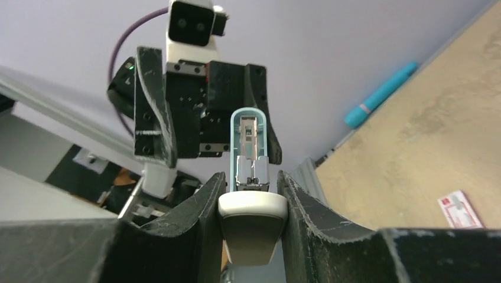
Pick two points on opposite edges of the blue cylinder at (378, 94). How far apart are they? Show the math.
Physical size: about 23.5 cm
Edge pixels: (348, 125), (413, 62)
Apparent size = sqrt((413 - 348)^2 + (125 - 62)^2) = 91 px
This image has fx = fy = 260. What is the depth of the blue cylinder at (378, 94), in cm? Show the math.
Distance from the camera = focal length * physical size / apparent size = 260 * 23.5 / 91 = 67.1 cm
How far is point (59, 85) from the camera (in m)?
0.683
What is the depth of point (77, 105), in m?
0.716
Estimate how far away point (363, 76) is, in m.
0.704
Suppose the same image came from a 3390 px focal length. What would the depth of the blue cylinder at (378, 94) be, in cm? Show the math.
Distance from the camera = focal length * physical size / apparent size = 3390 * 23.5 / 91 = 875.4 cm
